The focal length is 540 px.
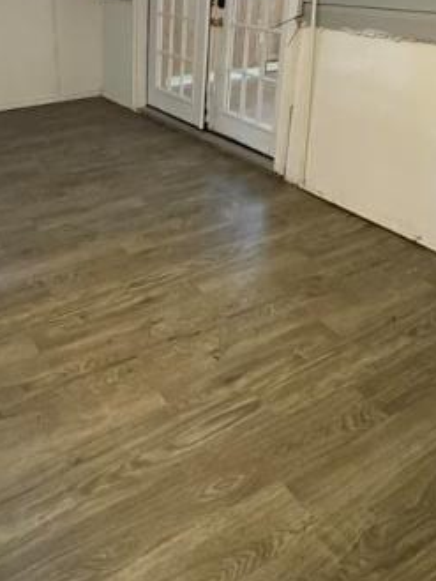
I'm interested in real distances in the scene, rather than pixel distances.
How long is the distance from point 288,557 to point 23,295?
1423 mm

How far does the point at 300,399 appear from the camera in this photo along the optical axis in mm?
2148

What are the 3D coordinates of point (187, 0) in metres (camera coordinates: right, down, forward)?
(-0.20, -2.30, 3.98)

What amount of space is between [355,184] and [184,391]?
1770 millimetres

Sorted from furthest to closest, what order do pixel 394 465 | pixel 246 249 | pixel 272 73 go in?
pixel 272 73, pixel 246 249, pixel 394 465

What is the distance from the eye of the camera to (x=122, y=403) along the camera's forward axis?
2.03 m

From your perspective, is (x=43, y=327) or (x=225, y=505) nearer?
(x=225, y=505)

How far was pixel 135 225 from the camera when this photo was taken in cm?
306

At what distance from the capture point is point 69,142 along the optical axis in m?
4.11

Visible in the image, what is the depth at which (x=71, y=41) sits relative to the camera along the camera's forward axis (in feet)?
16.0

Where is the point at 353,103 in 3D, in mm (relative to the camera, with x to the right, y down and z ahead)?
(753, -1064, 3088)

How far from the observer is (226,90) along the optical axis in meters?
4.03

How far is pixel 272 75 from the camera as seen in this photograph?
357cm

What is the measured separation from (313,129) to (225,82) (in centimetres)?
100

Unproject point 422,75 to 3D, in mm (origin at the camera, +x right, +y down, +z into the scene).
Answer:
(997, -1079, 2747)

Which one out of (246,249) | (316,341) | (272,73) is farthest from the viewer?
(272,73)

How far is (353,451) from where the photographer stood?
2.01 meters

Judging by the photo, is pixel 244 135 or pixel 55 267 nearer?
pixel 55 267

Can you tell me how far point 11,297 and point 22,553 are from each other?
1.13 meters

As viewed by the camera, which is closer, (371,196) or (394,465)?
(394,465)

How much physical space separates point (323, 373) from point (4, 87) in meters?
4.07

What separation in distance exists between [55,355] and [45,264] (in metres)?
0.66

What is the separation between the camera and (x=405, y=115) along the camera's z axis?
290cm
